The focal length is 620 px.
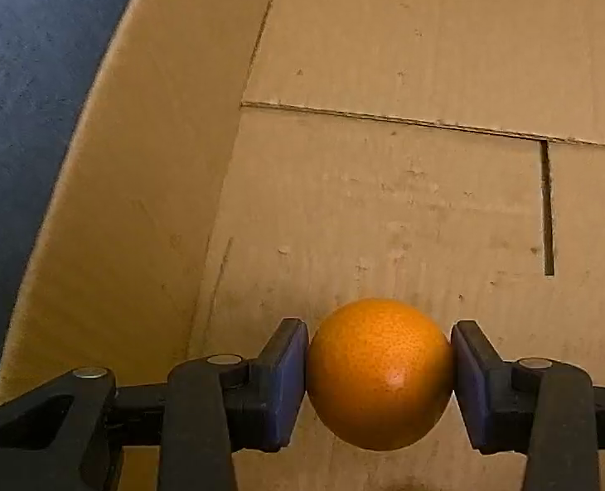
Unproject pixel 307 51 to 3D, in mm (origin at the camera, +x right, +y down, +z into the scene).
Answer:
(1, -89, 276)

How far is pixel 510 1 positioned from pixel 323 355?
0.231 meters

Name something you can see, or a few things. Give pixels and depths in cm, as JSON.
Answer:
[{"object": "open cardboard box", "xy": [128, 96], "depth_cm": 16.5}]

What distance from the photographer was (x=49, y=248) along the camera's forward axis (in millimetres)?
135

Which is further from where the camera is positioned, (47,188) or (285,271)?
(285,271)

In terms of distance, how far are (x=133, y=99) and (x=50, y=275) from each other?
0.060m

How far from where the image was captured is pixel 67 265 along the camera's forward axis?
0.469 feet

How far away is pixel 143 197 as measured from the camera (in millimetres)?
182

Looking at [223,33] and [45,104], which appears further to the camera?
[223,33]

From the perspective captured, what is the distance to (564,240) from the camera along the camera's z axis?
0.756ft

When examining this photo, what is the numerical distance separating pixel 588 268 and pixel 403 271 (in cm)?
7.4

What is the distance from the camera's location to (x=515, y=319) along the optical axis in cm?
22.0

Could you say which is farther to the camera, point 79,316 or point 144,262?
point 144,262

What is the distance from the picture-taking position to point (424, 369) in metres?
0.130

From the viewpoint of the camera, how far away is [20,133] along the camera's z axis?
7.08 inches

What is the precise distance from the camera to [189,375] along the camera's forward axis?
101 mm

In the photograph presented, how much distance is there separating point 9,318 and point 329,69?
0.175 metres

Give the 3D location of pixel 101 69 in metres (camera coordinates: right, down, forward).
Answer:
(-0.054, -0.045, 0.152)
